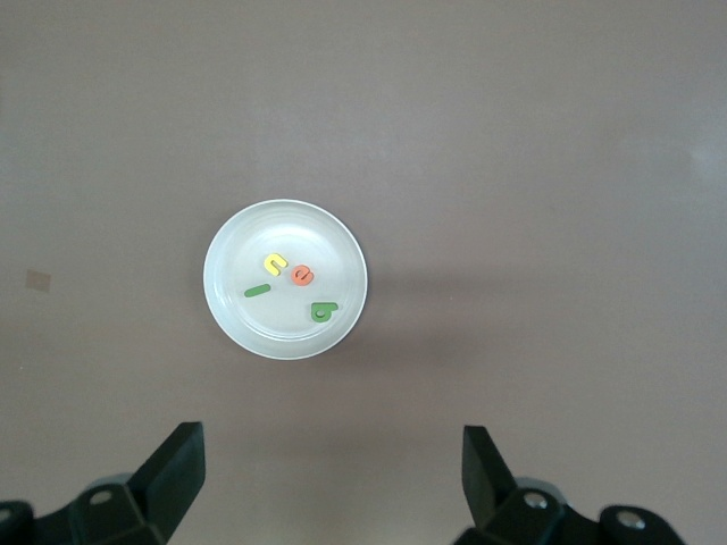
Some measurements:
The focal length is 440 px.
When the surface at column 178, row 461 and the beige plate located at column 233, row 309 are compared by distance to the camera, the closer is the surface at column 178, row 461.
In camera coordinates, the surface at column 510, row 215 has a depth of 548 millimetres.
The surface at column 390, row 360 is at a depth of 574 millimetres.
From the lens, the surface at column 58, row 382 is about 575 millimetres away.
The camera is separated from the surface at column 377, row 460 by 595 millimetres.
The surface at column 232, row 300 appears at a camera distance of 552 millimetres.
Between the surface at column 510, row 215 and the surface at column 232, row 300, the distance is 365 millimetres.
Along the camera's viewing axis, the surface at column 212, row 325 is 565 millimetres out.
